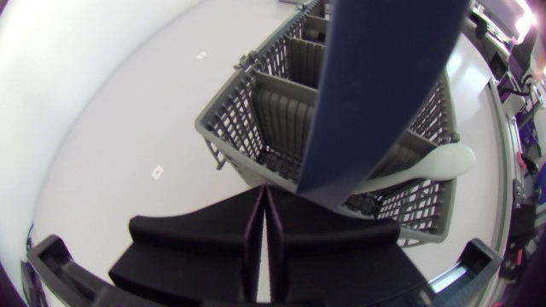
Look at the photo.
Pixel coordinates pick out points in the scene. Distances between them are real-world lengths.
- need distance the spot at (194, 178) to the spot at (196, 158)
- 27 millimetres
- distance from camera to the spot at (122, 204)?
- 206 millimetres
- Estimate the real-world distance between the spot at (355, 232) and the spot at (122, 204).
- 285 millimetres
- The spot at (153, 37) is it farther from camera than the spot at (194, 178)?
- Yes
